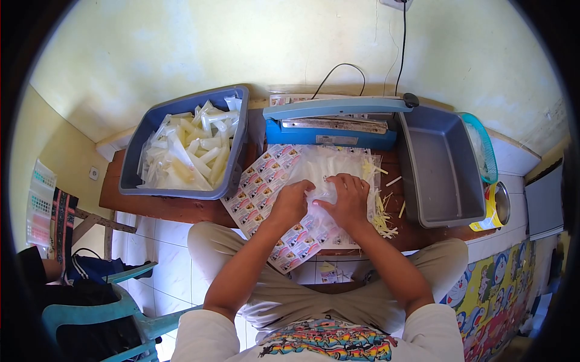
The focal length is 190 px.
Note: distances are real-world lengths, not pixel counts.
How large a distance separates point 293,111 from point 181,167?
0.360 metres

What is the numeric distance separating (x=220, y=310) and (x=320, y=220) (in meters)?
0.327

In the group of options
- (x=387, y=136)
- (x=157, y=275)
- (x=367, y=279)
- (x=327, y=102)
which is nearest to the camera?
(x=327, y=102)

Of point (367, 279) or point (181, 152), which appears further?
point (367, 279)

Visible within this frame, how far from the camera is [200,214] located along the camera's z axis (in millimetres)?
536

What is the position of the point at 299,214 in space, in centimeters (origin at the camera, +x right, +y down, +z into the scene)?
(1.5, 5.9, 41.3)

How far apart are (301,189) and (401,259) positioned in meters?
0.281

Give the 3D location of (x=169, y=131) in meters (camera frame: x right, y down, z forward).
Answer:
(-0.444, -0.204, 0.541)

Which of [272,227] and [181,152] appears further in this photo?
[181,152]

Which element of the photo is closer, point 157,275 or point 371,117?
point 371,117

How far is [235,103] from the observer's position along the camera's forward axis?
533 millimetres

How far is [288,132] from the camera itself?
0.517m

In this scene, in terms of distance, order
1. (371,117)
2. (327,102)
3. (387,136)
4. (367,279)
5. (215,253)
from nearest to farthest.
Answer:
(215,253)
(327,102)
(387,136)
(371,117)
(367,279)

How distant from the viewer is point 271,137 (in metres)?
0.550

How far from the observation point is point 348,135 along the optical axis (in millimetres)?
504

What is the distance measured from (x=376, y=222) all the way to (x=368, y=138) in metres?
0.245

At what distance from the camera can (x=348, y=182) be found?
1.447ft

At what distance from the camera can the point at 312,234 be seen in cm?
48.0

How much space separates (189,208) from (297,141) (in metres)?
0.413

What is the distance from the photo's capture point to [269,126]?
0.499 metres

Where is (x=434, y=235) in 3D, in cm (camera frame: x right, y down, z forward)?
(45.4, 15.3, 45.3)

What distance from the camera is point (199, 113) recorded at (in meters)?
0.526

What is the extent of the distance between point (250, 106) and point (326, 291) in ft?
2.246
